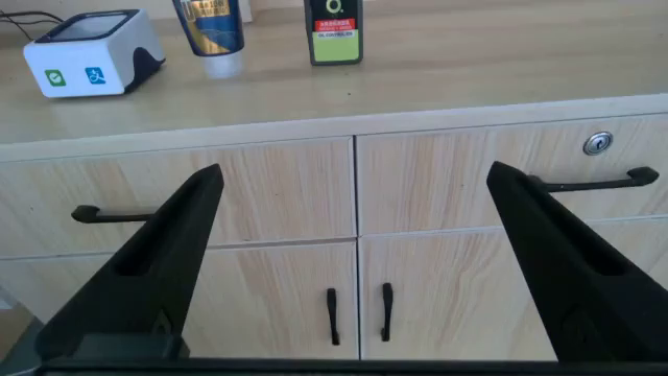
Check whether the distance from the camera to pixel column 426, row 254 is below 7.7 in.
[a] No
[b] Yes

[a]

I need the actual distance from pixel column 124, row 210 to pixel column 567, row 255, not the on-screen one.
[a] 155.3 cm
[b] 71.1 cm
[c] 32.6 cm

[c]

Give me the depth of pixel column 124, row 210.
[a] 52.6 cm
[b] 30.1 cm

[b]

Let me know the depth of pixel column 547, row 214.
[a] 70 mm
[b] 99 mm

[b]

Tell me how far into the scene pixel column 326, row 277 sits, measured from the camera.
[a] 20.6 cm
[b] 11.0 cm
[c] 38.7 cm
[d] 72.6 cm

[c]

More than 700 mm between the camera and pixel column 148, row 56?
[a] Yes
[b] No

[b]

